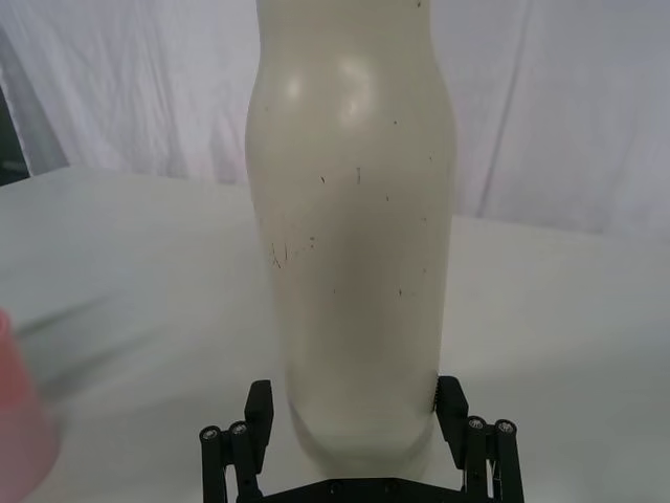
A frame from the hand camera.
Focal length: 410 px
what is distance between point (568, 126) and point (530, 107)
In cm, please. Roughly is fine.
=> 4
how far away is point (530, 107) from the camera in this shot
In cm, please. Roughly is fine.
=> 42
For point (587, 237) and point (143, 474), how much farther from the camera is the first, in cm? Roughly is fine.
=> 20
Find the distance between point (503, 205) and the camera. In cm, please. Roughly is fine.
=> 48
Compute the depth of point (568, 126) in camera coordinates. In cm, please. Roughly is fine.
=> 41
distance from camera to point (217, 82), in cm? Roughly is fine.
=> 59
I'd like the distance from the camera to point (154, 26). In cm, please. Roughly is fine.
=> 59
